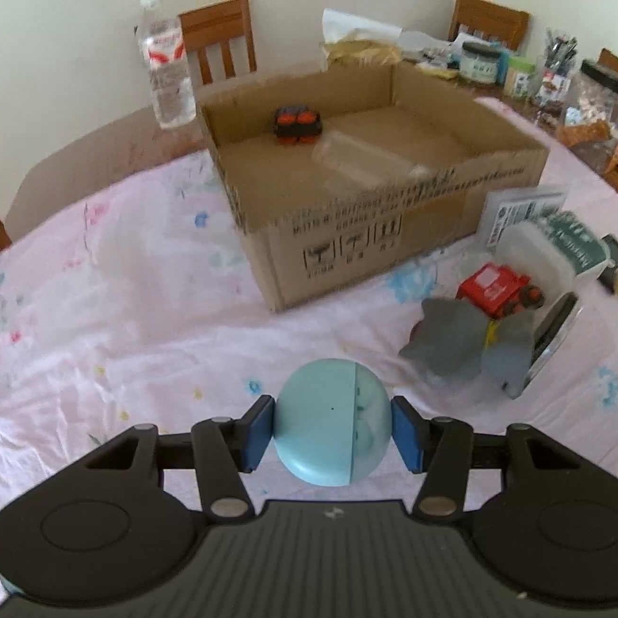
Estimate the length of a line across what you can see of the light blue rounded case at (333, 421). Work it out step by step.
Real size ≈ 5.4 cm
Edge pixels: (327, 487), (339, 358)
Size in the image = √((339 − 327)² + (487 − 358)²) = 130 px
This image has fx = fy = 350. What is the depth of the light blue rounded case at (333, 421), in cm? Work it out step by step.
Depth = focal length × real size ÷ size in the image = 350 × 5.4 ÷ 130 = 14.5 cm
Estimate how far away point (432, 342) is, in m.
0.185
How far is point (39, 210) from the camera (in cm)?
34.8
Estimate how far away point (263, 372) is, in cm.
21.4
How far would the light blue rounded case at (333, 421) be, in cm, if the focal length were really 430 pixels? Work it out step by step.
Depth = focal length × real size ÷ size in the image = 430 × 5.4 ÷ 130 = 17.9 cm
